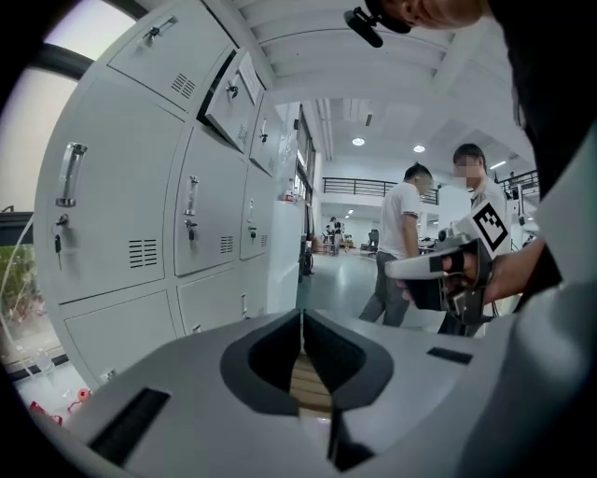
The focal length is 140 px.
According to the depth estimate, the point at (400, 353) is 4.1 centimeters from the camera.
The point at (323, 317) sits 9.3 centimeters from the camera.
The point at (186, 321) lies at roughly 32.0 centimeters from the camera.
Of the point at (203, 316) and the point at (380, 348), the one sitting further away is the point at (203, 316).
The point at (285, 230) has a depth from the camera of 97.1 centimeters.
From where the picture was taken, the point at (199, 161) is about 33.1 centimeters away.
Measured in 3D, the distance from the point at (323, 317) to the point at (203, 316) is 49.7 centimeters.
